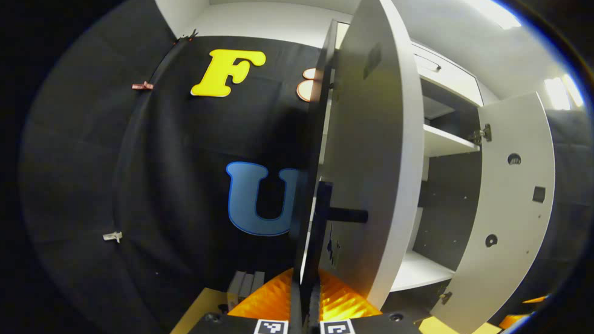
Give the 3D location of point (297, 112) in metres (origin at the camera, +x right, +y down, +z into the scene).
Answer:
(0.002, -0.213, 0.641)

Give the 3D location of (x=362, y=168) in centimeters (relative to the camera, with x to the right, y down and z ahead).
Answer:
(5.3, 0.1, 15.1)

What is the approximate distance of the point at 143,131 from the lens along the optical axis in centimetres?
54.3

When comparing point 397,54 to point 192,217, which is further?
point 192,217

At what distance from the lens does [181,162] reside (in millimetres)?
569

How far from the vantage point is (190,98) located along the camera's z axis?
0.599m

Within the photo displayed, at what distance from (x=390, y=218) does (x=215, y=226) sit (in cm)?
59.1

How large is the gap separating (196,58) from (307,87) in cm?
50.9

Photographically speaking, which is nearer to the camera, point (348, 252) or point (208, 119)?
point (348, 252)

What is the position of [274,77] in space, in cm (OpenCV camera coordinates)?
(-8.4, -38.0, 64.9)

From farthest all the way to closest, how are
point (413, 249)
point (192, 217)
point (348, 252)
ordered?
point (192, 217) → point (413, 249) → point (348, 252)

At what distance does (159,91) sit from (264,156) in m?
0.550

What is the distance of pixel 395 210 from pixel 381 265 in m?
0.039

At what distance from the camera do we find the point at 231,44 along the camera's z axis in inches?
25.58

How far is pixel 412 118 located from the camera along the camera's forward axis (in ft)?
0.326

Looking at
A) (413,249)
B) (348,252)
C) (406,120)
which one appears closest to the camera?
(406,120)

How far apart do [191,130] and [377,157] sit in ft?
2.073

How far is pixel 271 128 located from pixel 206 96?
0.939 ft

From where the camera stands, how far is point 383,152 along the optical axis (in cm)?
12.1

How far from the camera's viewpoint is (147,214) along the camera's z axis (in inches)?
20.51

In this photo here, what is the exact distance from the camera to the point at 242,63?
640 millimetres

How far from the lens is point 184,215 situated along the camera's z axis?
0.550m
